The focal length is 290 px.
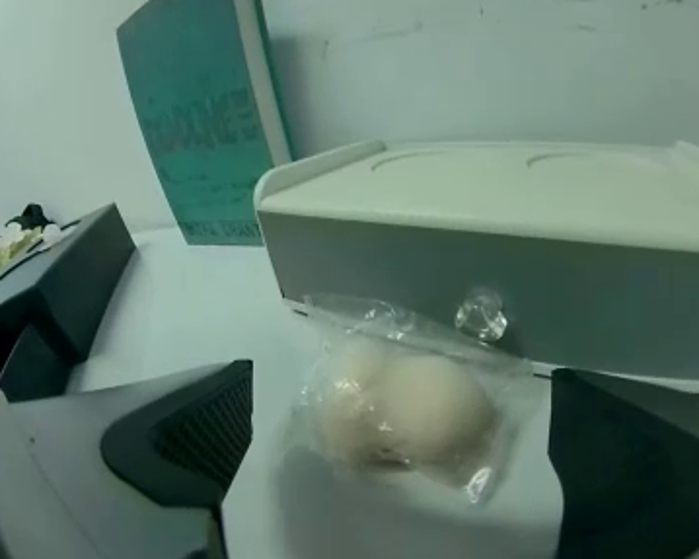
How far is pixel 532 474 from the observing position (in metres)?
0.085

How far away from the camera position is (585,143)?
0.163 m

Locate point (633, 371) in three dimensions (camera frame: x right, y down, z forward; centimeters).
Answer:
(10.5, 4.1, 8.1)

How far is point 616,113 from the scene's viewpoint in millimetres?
141

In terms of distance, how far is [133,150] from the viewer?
0.364m

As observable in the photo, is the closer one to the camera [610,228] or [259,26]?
[610,228]

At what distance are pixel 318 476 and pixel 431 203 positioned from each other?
4.56 inches

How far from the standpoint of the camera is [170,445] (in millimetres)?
57

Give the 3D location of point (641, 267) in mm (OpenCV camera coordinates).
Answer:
(87, 0, 63)

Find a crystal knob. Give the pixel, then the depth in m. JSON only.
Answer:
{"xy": [481, 312], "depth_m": 0.102}

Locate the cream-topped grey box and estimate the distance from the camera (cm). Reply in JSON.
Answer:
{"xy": [538, 252], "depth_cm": 8.1}

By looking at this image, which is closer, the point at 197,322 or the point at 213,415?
the point at 213,415

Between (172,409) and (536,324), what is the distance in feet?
0.370

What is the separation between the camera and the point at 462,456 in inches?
3.63

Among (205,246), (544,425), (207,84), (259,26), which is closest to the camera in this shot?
(544,425)

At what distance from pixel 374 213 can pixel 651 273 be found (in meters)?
0.100

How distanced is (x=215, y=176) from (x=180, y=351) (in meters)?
0.155

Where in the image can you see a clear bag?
(400, 408)

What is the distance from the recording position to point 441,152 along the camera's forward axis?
18.4 centimetres

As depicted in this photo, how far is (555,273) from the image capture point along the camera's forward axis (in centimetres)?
8.1
